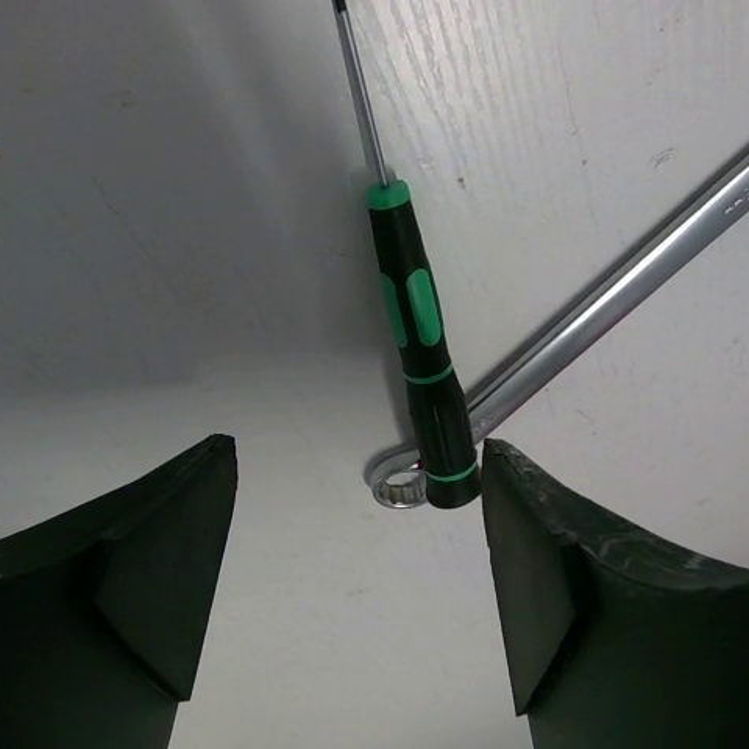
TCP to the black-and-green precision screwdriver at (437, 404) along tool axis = 18mm
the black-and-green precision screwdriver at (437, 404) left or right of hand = Right
